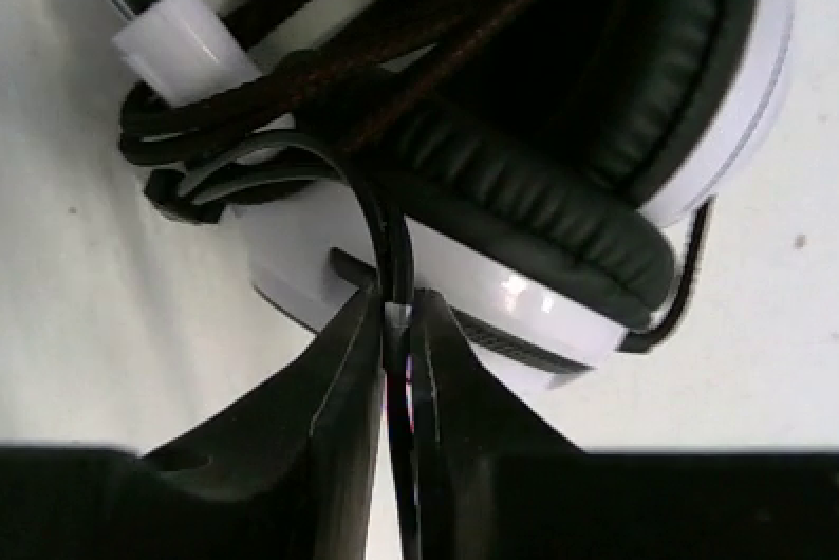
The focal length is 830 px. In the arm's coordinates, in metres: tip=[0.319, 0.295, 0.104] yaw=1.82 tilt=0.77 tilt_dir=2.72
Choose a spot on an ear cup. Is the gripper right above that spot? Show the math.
Ear cup: pixel (476, 184)
Spot straight below the gripper: (243, 188)
Offset right in the picture ≈ 0.013 m
Offset up in the picture ≈ 0.022 m
Picture right, in the arm's axes = (cos(yaw), sin(yaw)) = (cos(1.82), sin(1.82)) = (-0.247, 0.969)
Picture up, in the arm's axes = (-sin(yaw), cos(yaw)) = (-0.969, -0.247)
Move = offset right · picture right + offset up · picture up = 0.013 · (-0.247, 0.969) + 0.022 · (-0.969, -0.247) = (-0.025, 0.007) m
Target = tip + move = (0.319, 0.295) + (-0.025, 0.007) = (0.294, 0.302) m
Length of the move = √((-0.025)² + 0.007²) = 0.026 m
Lined up (within 0.02 m)? 0.026 ≥ 0.02, so no
